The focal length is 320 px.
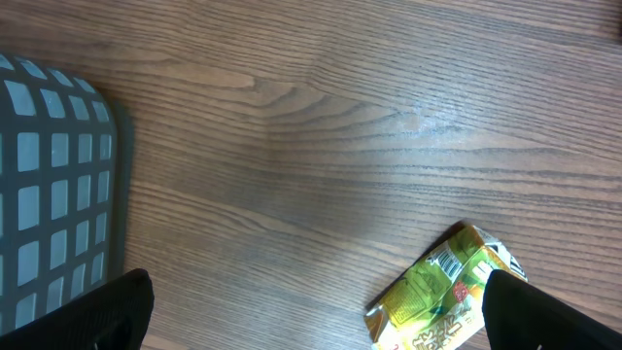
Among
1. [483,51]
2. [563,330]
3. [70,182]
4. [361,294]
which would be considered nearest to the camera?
[563,330]

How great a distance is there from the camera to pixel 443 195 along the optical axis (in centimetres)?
28.5

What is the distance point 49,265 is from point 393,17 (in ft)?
1.07

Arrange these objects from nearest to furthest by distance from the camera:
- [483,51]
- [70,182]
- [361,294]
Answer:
[70,182] → [483,51] → [361,294]

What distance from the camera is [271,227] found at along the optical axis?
1.000ft

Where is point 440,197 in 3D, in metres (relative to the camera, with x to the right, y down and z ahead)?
(0.116, 0.020, 0.285)

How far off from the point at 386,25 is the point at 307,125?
0.11 m

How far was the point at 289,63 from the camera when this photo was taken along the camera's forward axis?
286 millimetres

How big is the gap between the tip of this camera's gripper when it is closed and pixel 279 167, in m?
0.21

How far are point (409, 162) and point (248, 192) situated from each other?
153mm

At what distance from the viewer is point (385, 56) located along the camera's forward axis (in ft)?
0.91

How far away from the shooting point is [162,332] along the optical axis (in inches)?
13.06

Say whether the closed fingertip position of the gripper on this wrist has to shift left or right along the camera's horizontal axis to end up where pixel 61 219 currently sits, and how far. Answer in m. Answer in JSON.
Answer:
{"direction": "left", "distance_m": 0.176}

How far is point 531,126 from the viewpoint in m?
0.27

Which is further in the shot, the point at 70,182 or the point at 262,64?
the point at 262,64

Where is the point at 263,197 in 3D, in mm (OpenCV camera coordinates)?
(-46, 21, 302)

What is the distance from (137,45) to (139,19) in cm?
2.3

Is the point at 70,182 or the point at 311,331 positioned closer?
the point at 70,182

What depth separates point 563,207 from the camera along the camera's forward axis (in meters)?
0.28

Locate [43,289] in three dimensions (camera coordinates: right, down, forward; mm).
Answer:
(-183, 77, 213)

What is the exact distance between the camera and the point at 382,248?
0.30 m

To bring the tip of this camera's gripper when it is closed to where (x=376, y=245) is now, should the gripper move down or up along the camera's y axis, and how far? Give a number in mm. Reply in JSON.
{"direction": "down", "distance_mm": 31}

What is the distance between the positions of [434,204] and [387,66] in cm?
13.1

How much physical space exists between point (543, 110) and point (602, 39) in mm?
69

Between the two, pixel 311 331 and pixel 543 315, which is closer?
pixel 543 315

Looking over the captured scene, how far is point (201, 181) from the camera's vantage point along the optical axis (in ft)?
1.01

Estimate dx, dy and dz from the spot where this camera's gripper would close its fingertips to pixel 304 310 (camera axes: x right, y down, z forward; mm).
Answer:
(-6, 99, 216)
